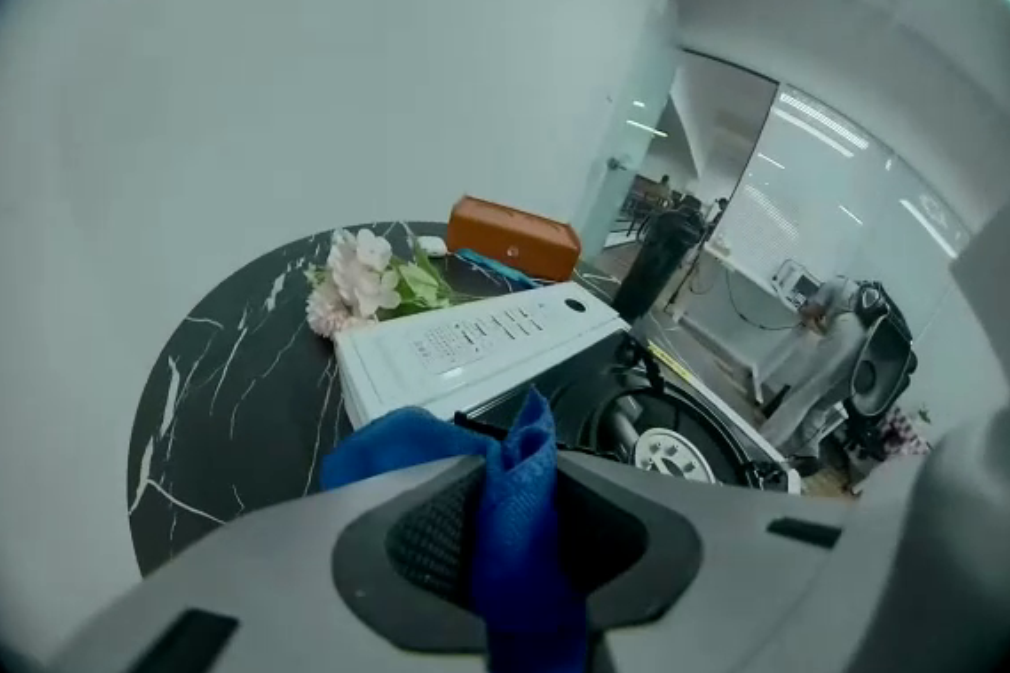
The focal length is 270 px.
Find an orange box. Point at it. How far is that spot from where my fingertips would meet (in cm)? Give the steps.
Where the fingertips would meet: at (521, 439), depth ≈ 11.0 cm
Orange box: at (526, 242), depth ≈ 47.0 cm
Ahead = object depth − fingertip depth = 47.0 − 11.0 = 36.0 cm
Right of the fingertips ≈ 3.3 cm
Down from the fingertips ≈ -18.7 cm
Straight-line distance = √(ahead² + right² + down²) = √(36.0² + 3.3² + (-18.7)²) = 40.7 cm
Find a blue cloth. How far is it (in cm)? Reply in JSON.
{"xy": [513, 522], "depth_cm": 8.2}
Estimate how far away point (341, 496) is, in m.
0.06
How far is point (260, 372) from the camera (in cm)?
19.3
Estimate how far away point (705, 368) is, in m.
0.40
